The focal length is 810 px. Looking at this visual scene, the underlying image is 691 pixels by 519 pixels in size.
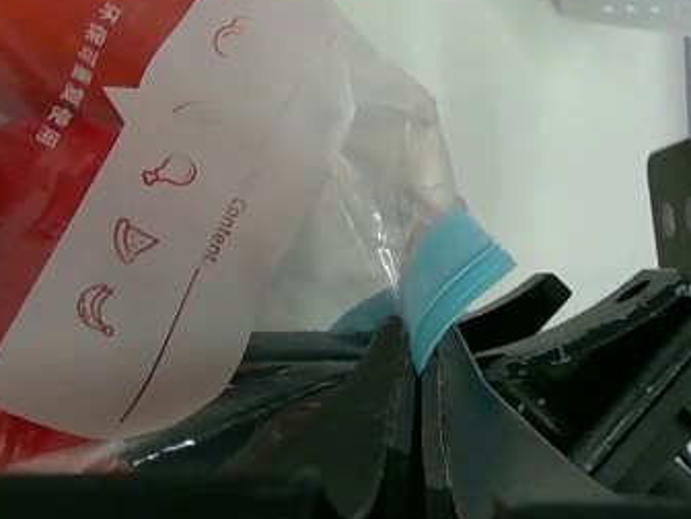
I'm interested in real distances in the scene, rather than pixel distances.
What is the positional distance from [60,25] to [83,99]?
15 mm

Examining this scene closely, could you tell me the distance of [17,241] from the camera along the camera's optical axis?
0.147 m

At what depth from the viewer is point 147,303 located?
0.144 meters

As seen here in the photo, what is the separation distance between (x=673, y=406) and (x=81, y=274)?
114 mm

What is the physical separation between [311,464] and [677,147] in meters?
0.172

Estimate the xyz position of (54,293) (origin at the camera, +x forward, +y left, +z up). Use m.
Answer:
(0.140, 0.049, -0.006)

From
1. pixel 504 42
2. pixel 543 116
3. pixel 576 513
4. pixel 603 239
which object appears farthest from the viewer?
pixel 603 239

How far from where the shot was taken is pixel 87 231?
14.1 centimetres

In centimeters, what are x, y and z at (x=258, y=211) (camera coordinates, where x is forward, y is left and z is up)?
(15.3, 1.6, 0.9)

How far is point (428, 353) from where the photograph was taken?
4.80 inches

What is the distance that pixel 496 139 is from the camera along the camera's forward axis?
394 mm

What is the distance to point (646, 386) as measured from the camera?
6.03 inches

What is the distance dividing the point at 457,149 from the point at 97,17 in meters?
0.237

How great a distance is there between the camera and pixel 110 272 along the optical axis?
0.466ft

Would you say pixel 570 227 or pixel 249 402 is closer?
pixel 249 402

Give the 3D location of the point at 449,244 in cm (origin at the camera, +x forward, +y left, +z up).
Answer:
(13.6, -1.8, 0.3)

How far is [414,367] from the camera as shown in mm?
117

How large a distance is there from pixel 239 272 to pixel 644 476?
0.092 meters

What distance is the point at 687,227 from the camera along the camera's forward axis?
8.26 inches

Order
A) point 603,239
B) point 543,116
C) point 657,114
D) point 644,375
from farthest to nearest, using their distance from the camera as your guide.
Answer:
1. point 657,114
2. point 603,239
3. point 543,116
4. point 644,375

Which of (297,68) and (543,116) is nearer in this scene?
(297,68)

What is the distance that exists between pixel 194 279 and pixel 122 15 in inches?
2.10

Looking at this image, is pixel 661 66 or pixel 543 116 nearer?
pixel 543 116
